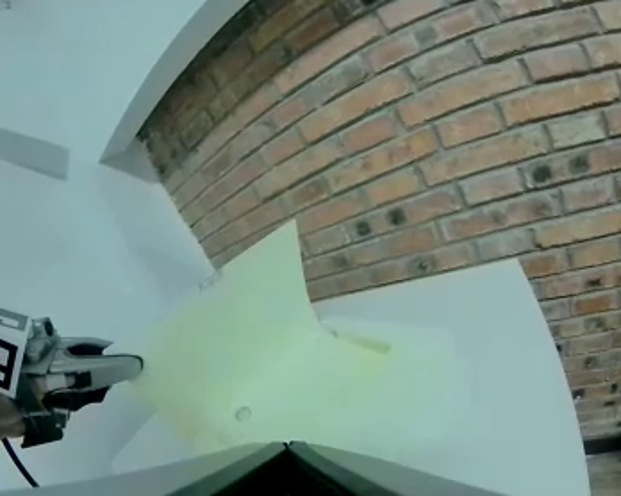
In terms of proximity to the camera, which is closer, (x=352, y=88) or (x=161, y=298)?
(x=352, y=88)

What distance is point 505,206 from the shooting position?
467 mm

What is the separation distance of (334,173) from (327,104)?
0.468 feet

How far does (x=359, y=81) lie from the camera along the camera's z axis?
49.8cm

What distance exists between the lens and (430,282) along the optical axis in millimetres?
555

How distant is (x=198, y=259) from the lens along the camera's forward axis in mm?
836

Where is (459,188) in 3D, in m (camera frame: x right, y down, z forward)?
(0.284, -0.123, 0.496)

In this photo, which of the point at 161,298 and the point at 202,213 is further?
the point at 202,213

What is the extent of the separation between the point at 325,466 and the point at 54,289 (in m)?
0.880

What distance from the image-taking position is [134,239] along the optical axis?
69.7 centimetres

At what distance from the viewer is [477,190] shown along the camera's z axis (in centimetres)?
48.2

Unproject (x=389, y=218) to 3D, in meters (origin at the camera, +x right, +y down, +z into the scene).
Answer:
(0.168, -0.066, 0.575)

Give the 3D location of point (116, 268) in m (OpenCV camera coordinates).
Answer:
(-0.559, 0.036, 0.672)

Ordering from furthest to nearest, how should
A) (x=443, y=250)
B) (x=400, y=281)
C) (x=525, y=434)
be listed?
(x=400, y=281) → (x=443, y=250) → (x=525, y=434)

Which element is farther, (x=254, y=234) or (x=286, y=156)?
(x=254, y=234)

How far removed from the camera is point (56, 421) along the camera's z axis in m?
0.176

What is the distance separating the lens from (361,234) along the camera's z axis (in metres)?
0.615

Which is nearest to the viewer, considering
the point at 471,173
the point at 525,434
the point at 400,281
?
the point at 525,434

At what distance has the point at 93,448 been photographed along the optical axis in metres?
0.435

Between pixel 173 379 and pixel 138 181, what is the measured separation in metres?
0.699

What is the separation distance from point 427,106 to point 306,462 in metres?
0.562

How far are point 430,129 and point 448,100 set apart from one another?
0.061 meters

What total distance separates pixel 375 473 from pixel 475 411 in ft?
0.861
